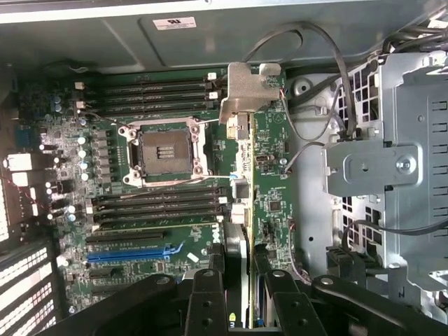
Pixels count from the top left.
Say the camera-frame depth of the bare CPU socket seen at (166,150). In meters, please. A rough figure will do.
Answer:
0.32m.
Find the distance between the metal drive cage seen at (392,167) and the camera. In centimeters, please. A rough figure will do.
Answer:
25cm.
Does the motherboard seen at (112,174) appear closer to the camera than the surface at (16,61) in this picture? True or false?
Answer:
False.
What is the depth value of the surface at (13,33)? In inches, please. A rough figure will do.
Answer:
8in.
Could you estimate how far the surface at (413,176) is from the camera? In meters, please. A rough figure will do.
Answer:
0.25m.
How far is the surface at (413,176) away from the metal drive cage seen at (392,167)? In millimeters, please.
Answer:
21mm.
